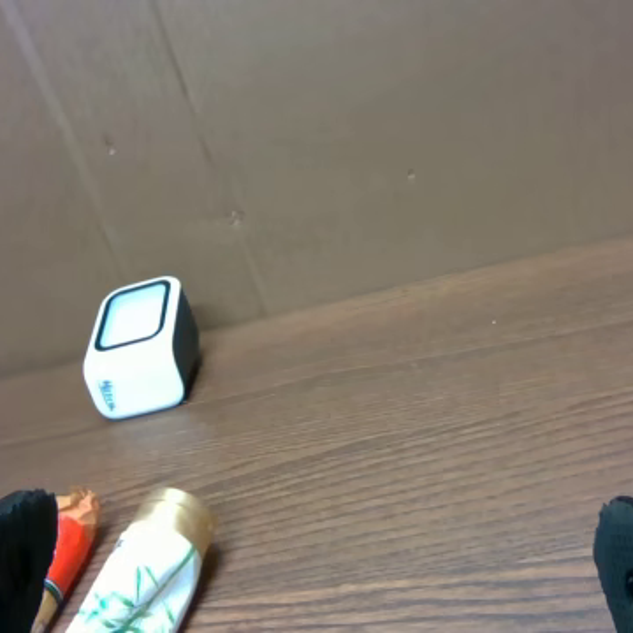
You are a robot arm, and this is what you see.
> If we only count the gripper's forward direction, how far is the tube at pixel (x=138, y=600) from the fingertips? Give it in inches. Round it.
5
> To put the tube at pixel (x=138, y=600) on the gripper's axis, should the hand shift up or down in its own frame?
down
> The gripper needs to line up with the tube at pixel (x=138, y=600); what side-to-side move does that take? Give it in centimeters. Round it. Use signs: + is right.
-9
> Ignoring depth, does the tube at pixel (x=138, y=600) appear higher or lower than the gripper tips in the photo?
lower
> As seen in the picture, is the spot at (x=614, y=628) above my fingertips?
no
